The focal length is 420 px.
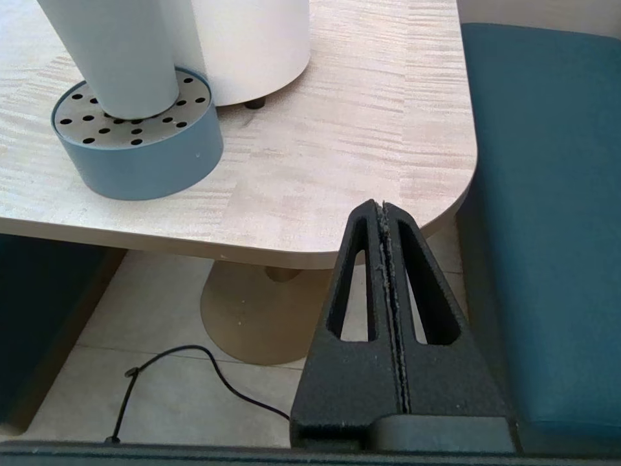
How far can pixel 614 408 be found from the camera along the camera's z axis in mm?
480

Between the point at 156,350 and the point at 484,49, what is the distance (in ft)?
3.685

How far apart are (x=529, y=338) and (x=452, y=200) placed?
346 mm

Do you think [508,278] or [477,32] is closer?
[508,278]

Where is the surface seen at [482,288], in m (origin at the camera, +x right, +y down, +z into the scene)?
(0.307, 0.100, 0.722)

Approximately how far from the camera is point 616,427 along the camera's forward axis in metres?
0.477

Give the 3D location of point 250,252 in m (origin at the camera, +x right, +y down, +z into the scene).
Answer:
(-0.043, 0.013, 0.301)

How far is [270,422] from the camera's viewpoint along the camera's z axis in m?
0.882

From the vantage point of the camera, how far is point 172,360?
986 mm

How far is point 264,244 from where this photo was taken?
29.9 cm

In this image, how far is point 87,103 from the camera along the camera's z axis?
0.338 meters

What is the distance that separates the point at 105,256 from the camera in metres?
1.068

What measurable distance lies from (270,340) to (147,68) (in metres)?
0.794

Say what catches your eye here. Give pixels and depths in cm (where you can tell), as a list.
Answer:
- black cable [199, 348]
- cup [113, 51]: 27.9 cm

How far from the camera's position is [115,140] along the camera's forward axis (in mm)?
305

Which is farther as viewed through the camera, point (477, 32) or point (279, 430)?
point (477, 32)

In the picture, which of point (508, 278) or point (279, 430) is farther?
point (279, 430)

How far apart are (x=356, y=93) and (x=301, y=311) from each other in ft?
2.321
